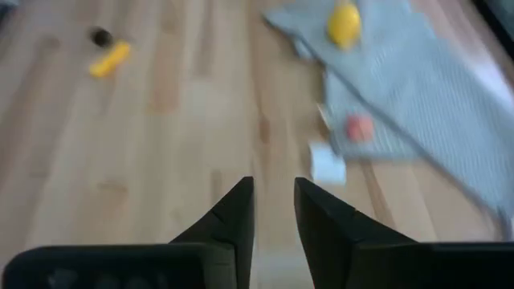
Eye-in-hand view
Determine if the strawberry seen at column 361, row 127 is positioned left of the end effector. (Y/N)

N.

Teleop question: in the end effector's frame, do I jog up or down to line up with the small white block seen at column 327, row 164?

Down.

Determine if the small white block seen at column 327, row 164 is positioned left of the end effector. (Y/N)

N.

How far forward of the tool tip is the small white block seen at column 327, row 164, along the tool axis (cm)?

16.5 cm.

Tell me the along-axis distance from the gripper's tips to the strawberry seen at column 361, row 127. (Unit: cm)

18.2 cm.

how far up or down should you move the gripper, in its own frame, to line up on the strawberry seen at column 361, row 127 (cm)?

Down by 2.9 cm.

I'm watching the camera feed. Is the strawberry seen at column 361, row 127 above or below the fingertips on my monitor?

Above.

